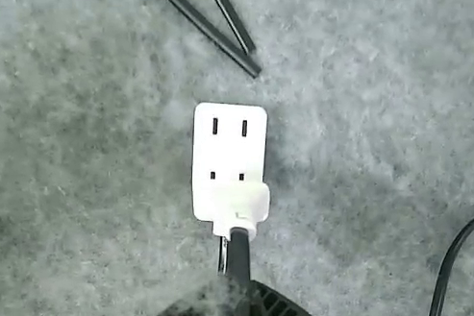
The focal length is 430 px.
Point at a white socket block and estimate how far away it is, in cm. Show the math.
Position in the image: (231, 163)
Endpoints: (193, 161), (263, 164)
Apparent size = sqrt((263 - 193)^2 + (164 - 161)^2) = 70 px
Actual size: about 2.9 cm
Distance from the camera = focal length * actual size / apparent size = 430 * 2.9 / 70 = 17.8 cm
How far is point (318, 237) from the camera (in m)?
0.207
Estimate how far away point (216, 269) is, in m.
0.205
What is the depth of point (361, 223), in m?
0.207
